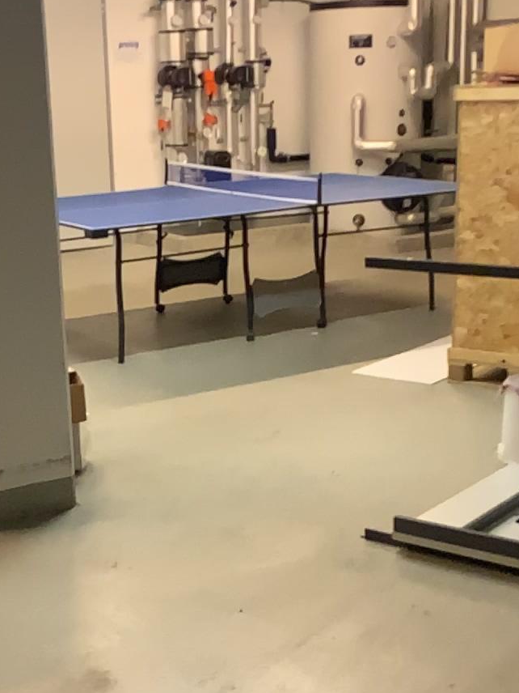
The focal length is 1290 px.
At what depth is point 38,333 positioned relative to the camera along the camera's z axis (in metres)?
4.39

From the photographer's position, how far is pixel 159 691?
10.4ft

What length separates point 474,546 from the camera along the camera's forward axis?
396cm

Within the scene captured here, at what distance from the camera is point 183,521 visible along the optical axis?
4316mm

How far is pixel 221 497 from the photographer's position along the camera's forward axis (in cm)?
453

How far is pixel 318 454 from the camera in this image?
4.96 meters
